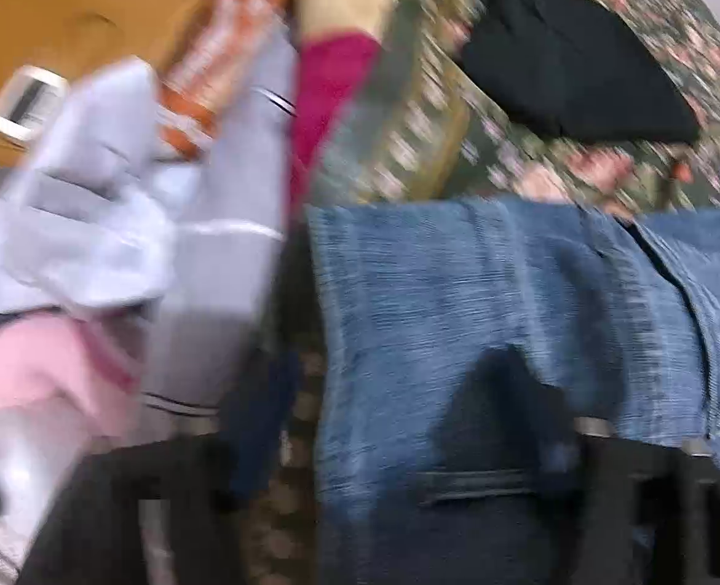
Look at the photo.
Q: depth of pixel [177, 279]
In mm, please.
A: It's about 160 mm away.
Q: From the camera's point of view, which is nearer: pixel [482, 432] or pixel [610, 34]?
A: Pixel [482, 432], by the look of it.
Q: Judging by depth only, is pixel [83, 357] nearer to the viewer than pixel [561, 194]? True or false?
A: True.
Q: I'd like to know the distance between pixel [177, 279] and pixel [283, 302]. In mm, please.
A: The distance is about 55 mm.
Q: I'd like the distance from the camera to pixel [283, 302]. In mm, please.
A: I'd estimate 151 mm.
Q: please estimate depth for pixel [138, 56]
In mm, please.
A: 159 mm from the camera.
